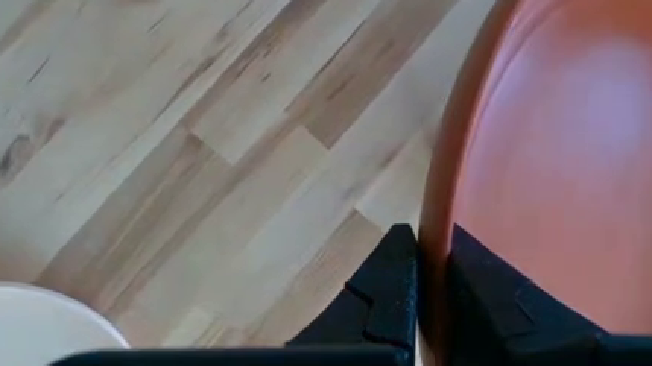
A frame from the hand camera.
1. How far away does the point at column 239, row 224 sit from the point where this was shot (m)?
0.342 m
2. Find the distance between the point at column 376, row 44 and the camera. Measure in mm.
341 mm
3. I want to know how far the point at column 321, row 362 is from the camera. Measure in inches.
1.4 in
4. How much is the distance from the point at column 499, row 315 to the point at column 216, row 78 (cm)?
27.7 cm
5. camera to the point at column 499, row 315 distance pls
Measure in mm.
65 mm
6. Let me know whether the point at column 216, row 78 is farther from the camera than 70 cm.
no
